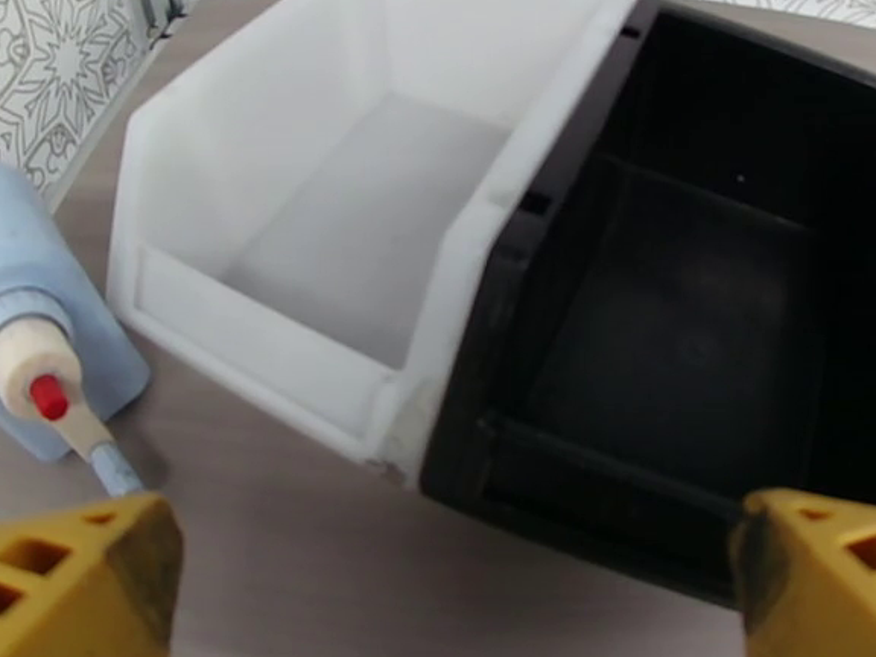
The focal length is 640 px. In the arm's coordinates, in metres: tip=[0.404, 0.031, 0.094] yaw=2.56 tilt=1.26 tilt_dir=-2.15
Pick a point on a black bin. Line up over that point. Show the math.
Black bin: pixel (710, 317)
Where the gripper would land: (455, 623)
Error right in the picture ~ 0.096 m
Error up in the picture ~ 0.100 m
Picture right, in the arm's axes = (cos(yaw), sin(yaw)) = (cos(2.56), sin(2.56)) = (-0.836, 0.549)
Picture up, in the arm's axes = (-sin(yaw), cos(yaw)) = (-0.549, -0.836)
Move = error right * picture right + error up * picture up = 0.096 * (-0.836, 0.549) + 0.100 * (-0.549, -0.836) = (-0.135, -0.031) m
Target = tip + move = (0.404, 0.031) + (-0.135, -0.031) = (0.269, 0.000) m
Distance to move = sqrt((-0.135)**2 + (-0.031)**2) = 0.139 m
Lined up before the move (within 0.02 m)? 0.139 >= 0.02, so no
